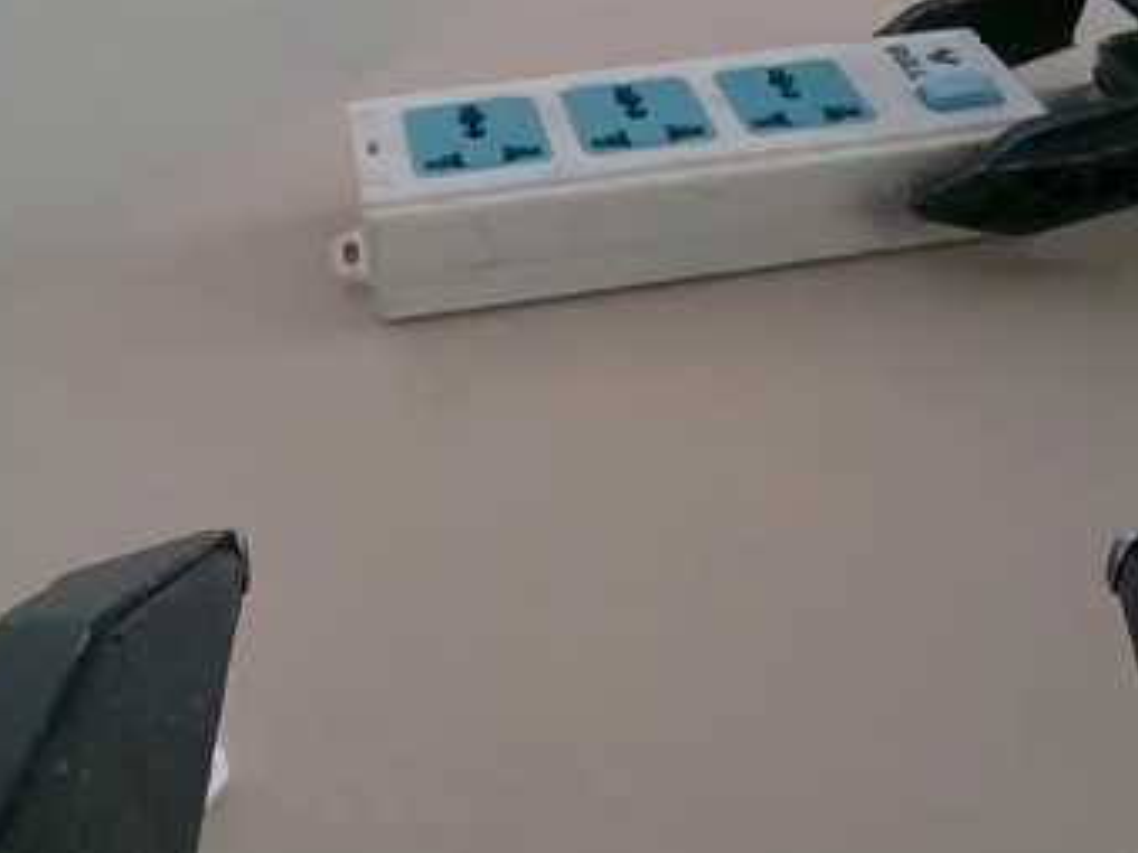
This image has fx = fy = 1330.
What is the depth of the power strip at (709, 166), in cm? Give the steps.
Real size ≈ 16.1 cm
Edge pixels: (364, 212), (1006, 128)
Size in pixels = √((1006 − 364)² + (212 − 128)²) = 647 px
Depth = focal length × real size ÷ size in pixels = 1330 × 16.1 ÷ 647 = 33.1 cm
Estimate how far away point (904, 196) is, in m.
0.34
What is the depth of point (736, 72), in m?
0.36
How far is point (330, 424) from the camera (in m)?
0.31
